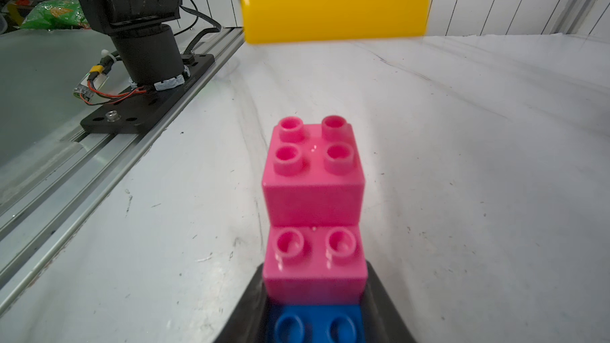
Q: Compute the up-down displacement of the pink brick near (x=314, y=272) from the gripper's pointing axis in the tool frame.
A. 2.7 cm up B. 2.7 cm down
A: A
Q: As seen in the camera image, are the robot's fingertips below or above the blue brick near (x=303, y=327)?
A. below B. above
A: B
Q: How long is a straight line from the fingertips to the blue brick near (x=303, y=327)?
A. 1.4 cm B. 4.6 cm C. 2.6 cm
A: C
